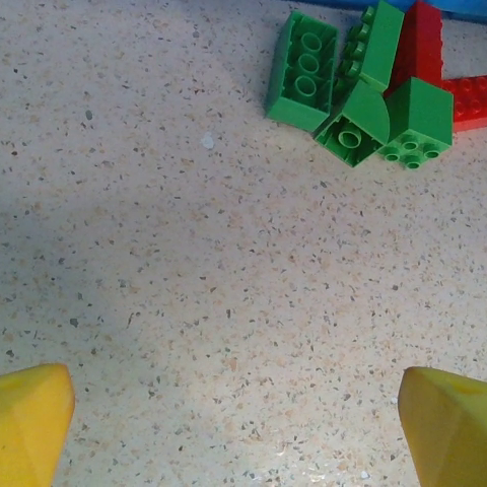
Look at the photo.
**How far in front of the end effector tip, along its axis, is the green sloped lego located at <354, 132>?**
Around 0.161 m

**To aim at the green sloped lego located at <354, 132>, must I shift up or down in what my camera sees?**
Up

**Calculate the end-effector-frame translation, excluding approach, that aligns the gripper with the green sloped brick located at <372, 41>.**
Right 0.081 m, up 0.074 m

**Teleop check — nudging the hand 0.14 m forward, would it still be short of the green sloped brick located at <372, 41>? Reply YES or NO.**
YES

**hmm, the green sloped lego located at <354, 132>... left of my hand or right?**
Right

